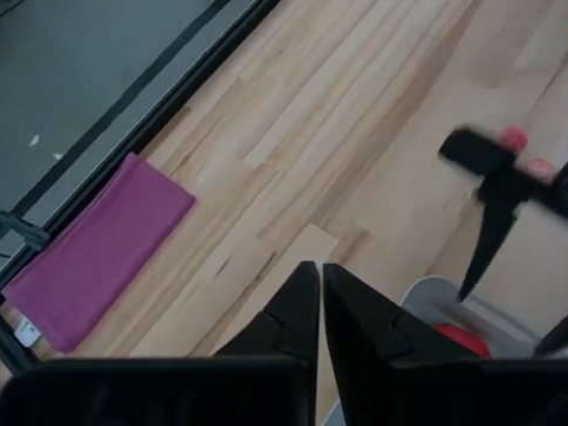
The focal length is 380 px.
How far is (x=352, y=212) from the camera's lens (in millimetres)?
435

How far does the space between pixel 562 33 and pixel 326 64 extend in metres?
0.300

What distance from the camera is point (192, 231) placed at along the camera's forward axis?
1.503ft

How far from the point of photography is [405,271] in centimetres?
40.0

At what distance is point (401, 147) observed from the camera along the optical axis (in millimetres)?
456

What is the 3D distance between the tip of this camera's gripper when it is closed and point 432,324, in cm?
30.7

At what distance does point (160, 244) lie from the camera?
17.99 inches

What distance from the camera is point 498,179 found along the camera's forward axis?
24.4cm

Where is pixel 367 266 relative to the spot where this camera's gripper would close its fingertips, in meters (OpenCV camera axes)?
(0.079, 0.037, 0.299)

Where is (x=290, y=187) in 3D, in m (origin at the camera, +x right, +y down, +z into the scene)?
(0.008, -0.030, 0.459)

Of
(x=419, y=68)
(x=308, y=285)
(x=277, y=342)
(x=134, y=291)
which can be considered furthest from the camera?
(x=419, y=68)

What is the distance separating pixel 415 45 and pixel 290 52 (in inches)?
6.68

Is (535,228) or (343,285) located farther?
(535,228)

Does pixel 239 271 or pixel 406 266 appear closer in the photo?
pixel 406 266

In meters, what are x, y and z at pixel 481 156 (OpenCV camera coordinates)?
(0.126, -0.036, 0.245)

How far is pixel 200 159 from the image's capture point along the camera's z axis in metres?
0.495

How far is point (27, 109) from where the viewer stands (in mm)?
1810

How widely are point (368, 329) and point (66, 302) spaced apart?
1.506ft

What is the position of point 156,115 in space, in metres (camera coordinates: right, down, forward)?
(-0.171, -0.131, 0.515)

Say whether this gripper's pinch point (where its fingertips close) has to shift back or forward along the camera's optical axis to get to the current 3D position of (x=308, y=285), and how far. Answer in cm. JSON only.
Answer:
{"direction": "back", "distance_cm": 2.1}

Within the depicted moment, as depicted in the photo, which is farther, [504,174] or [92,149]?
[92,149]

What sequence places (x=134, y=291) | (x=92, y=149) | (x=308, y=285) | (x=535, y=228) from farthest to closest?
(x=92, y=149)
(x=134, y=291)
(x=535, y=228)
(x=308, y=285)

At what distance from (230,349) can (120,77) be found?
2.012m

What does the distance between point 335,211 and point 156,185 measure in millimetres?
224

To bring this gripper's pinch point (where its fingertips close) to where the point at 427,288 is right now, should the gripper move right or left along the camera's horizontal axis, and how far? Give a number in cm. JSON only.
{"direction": "right", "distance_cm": 11.5}

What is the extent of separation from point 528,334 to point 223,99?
1.436ft

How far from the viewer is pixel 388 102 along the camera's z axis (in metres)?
0.483
